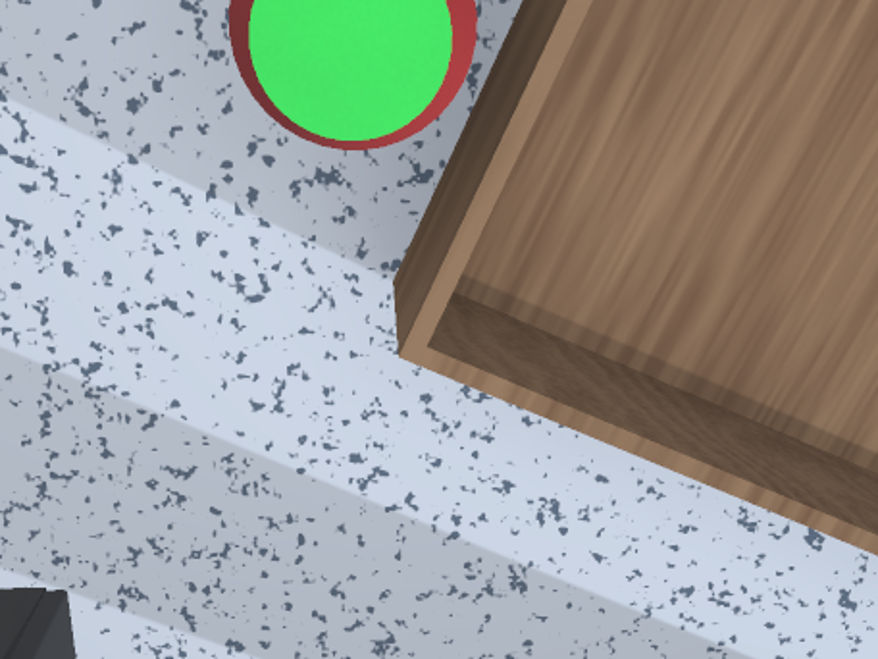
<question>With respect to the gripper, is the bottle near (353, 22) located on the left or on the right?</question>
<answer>Left</answer>
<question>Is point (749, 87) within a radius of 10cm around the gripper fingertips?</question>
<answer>No</answer>
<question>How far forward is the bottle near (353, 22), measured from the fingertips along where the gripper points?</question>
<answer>Approximately 8.5cm</answer>
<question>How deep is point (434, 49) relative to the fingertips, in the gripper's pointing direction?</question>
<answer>Approximately 8.5cm</answer>
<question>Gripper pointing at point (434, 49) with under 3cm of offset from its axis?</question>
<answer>No</answer>
